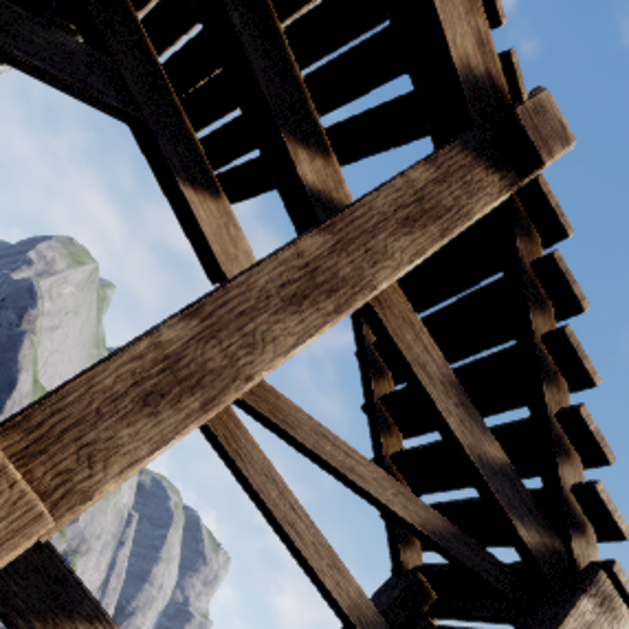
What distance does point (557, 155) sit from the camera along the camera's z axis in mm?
3573

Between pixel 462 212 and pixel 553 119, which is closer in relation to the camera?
pixel 462 212

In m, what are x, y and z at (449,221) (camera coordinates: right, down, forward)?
(0.61, -0.39, 3.30)

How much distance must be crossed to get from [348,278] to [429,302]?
1679mm

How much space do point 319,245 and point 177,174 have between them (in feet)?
9.83

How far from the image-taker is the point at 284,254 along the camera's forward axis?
2804 millimetres

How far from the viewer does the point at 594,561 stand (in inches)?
126

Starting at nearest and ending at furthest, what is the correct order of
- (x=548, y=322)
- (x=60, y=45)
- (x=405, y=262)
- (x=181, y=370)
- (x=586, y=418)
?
1. (x=181, y=370)
2. (x=405, y=262)
3. (x=586, y=418)
4. (x=548, y=322)
5. (x=60, y=45)

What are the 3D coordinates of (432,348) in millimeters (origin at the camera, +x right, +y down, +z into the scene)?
(538, 173, 3209)

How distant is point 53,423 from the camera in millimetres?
2174

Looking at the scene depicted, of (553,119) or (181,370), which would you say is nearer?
(181,370)

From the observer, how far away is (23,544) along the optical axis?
200 cm

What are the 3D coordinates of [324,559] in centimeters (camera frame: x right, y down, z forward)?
(4, 100, 273)

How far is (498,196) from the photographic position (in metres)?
3.51

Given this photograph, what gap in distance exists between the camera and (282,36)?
4649mm

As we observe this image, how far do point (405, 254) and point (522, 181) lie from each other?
2.96ft

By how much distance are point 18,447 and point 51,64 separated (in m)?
3.74

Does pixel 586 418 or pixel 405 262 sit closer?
pixel 405 262

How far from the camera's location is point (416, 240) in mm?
3166

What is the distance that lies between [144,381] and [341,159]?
282 centimetres

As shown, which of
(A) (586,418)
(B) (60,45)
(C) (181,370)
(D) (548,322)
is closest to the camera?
(C) (181,370)

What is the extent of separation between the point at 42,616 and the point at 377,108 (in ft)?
11.0

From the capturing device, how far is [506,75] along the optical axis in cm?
377
